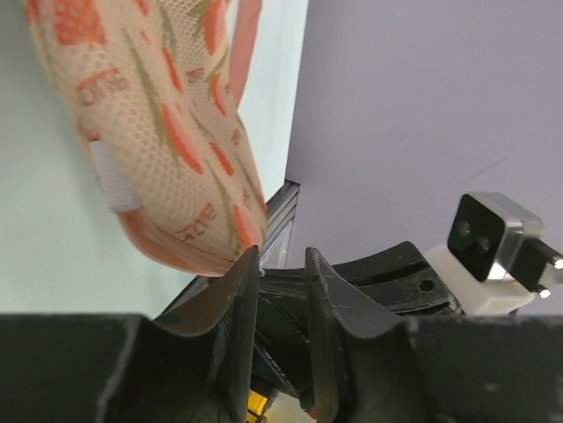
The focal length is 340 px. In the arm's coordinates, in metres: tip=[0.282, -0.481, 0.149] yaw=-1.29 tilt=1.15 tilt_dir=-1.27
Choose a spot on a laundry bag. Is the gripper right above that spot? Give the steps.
Laundry bag: at (139, 70)
Going straight down, the gripper lands at: (241, 232)
Gap right in the picture ≈ 0.001 m
Gap up in the picture ≈ 0.071 m
Picture right, in the arm's axes = (cos(yaw), sin(yaw)) = (cos(-1.29), sin(-1.29)) = (0.277, -0.961)
Picture up, in the arm's axes = (-sin(yaw), cos(yaw)) = (0.961, 0.277)
Move = gap right × picture right + gap up × picture up = 0.001 × (0.277, -0.961) + 0.071 × (0.961, 0.277) = (0.069, 0.019) m
Target = tip + move = (0.282, -0.481) + (0.069, 0.019) = (0.351, -0.462) m
Distance to move = √(0.069² + 0.019²) = 0.072 m
Lined up (within 0.02 m)? 0.072 ≥ 0.02, so no
